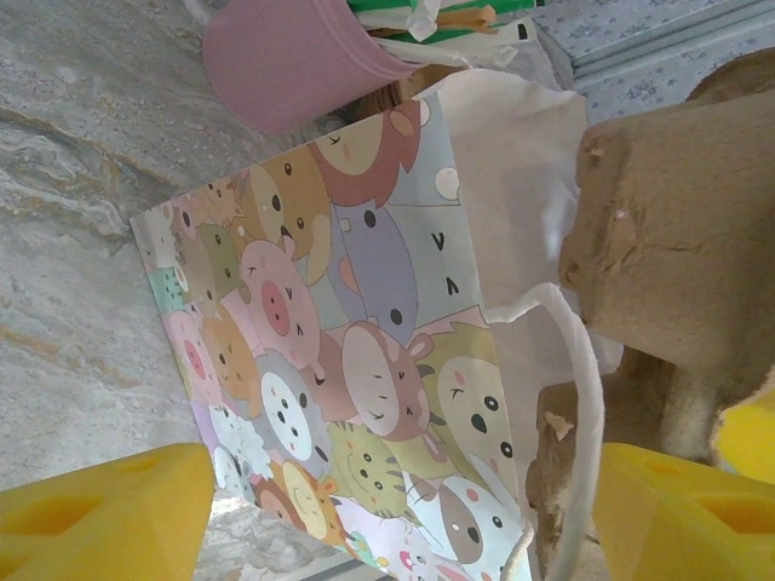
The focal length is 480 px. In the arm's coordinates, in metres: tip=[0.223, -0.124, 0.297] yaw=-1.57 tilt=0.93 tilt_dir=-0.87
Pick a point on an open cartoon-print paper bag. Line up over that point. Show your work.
Open cartoon-print paper bag: at (351, 351)
Where the gripper would land: (69, 379)
Offset right in the picture: about 0.058 m
Offset up in the picture: about 0.020 m
Picture right, in the arm's axes = (cos(yaw), sin(yaw)) = (cos(-1.57), sin(-1.57)) = (0.001, -1.000)
Picture up, in the arm's axes = (-sin(yaw), cos(yaw)) = (1.000, 0.001)
Move = offset right * picture right + offset up * picture up = 0.058 * (0.001, -1.000) + 0.020 * (1.000, 0.001) = (0.020, -0.058) m
Goal = tip + move = (0.223, -0.124) + (0.020, -0.058) = (0.243, -0.182) m
Distance to move = sqrt(0.020^2 + (-0.058)^2) = 0.061 m
Lined up before the move (within 0.02 m)? 0.061 >= 0.02, so no
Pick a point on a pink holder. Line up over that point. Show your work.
Pink holder: at (279, 61)
Where the gripper would land: (69, 379)
Offset right in the picture: about 0.089 m
Offset up in the picture: about 0.210 m
Picture right, in the arm's axes = (cos(yaw), sin(yaw)) = (cos(-1.57), sin(-1.57)) = (0.001, -1.000)
Picture up, in the arm's axes = (-sin(yaw), cos(yaw)) = (1.000, 0.001)
Move = offset right * picture right + offset up * picture up = 0.089 * (0.001, -1.000) + 0.210 * (1.000, 0.001) = (0.210, -0.089) m
Goal = tip + move = (0.223, -0.124) + (0.210, -0.089) = (0.433, -0.213) m
Distance to move = sqrt(0.210^2 + (-0.089)^2) = 0.228 m
Lined up before the move (within 0.02 m)? 0.228 >= 0.02, so no
